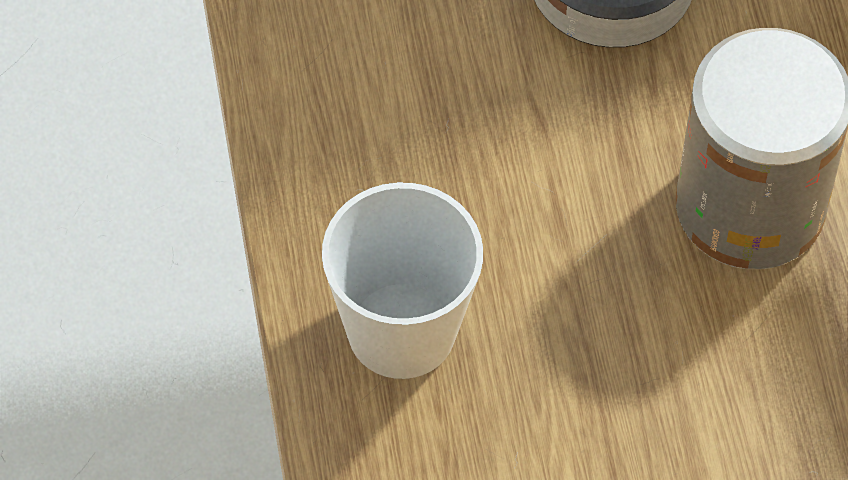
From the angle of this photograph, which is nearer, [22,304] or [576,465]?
[576,465]

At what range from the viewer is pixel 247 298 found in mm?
2367

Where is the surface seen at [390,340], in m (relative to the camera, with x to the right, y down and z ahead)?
(-0.015, 0.046, 1.517)

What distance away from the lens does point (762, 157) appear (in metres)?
1.50

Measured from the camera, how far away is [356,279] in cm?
156.6

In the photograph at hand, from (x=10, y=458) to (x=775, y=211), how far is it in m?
0.90

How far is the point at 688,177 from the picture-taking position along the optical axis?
5.138 feet

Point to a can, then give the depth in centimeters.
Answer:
(762,147), 150.5 centimeters

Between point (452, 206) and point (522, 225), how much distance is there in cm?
9.2

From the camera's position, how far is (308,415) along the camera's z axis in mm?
1559

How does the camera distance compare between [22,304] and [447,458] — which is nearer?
[447,458]

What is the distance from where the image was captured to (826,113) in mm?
1514

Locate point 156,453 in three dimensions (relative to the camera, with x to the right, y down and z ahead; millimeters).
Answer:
(-187, 150, 2307)

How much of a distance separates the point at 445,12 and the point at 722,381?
246 mm

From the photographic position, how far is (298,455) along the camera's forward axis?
1549mm

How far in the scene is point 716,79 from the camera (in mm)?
1522

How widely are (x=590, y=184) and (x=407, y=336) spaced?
0.16 metres
